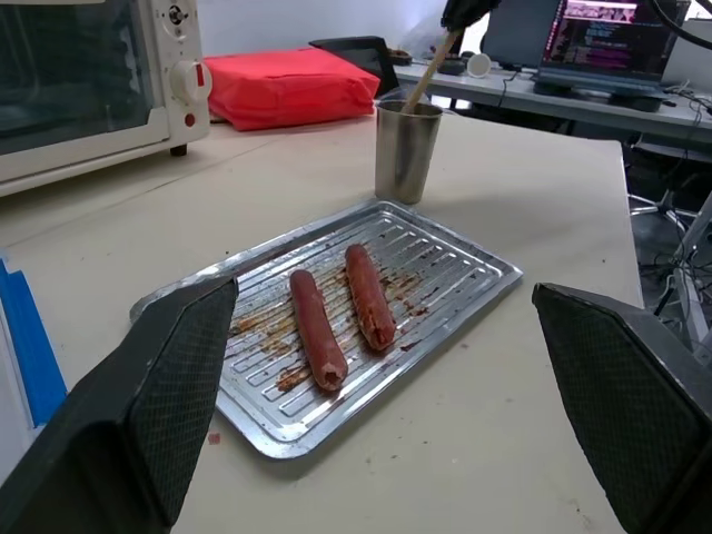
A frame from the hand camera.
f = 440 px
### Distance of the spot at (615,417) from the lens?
7.2 centimeters

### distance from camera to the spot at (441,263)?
33.0 centimeters

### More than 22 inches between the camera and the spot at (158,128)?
No

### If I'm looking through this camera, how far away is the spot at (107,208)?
38.3 centimeters

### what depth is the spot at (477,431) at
21.0 centimeters

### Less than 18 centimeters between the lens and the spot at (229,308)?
Yes

